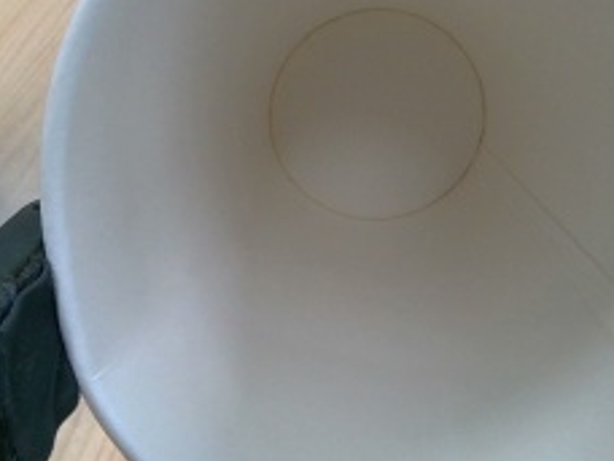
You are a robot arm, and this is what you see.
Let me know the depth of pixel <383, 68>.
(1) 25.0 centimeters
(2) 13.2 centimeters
(2)

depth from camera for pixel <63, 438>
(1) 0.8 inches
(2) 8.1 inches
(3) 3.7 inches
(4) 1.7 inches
(2)

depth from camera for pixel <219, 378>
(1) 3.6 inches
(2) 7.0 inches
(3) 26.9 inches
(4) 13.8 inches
(1)

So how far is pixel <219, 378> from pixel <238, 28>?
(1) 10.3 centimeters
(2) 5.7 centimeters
(2)

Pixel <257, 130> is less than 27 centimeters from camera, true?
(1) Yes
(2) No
(1)

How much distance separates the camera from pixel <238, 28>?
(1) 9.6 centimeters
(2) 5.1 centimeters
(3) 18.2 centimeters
(1)

